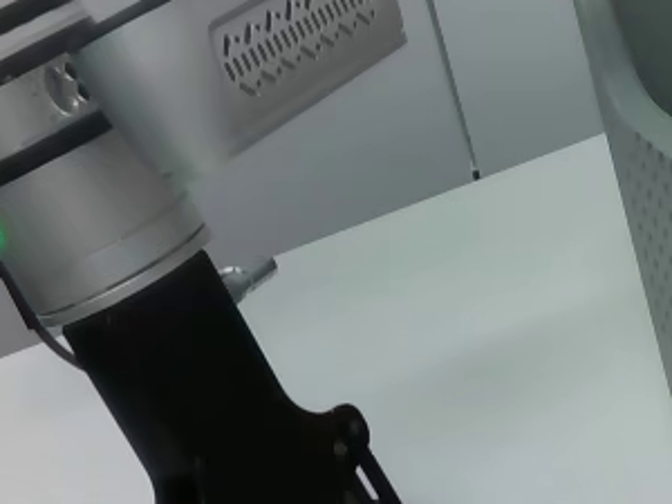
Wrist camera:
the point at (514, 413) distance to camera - 22 in
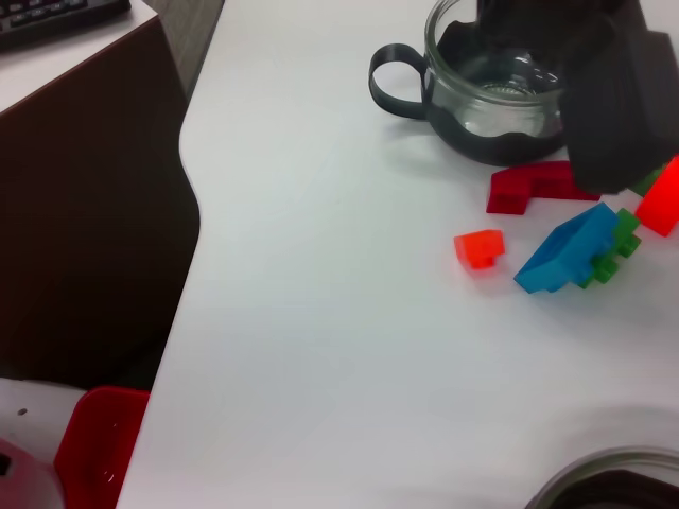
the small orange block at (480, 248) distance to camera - 10 in
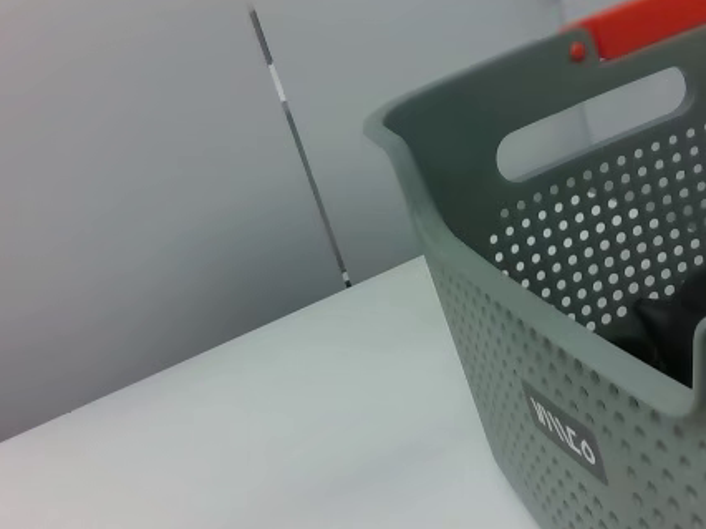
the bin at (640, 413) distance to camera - 11 in
